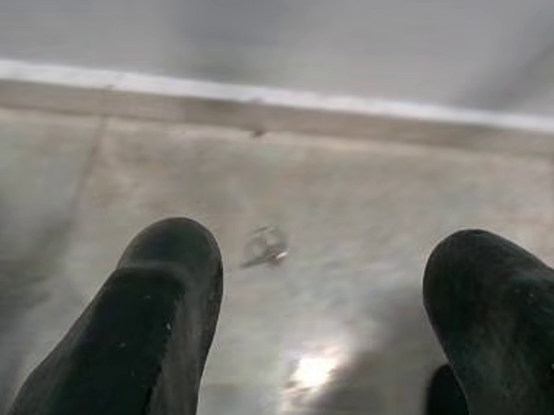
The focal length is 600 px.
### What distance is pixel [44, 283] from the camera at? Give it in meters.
0.624 m

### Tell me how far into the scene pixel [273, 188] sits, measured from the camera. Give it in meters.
0.678 m

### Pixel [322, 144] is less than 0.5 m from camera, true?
no

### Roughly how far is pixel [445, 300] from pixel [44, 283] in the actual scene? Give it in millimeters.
597 mm

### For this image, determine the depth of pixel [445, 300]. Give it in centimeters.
9.7 cm

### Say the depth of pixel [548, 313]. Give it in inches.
2.8 in

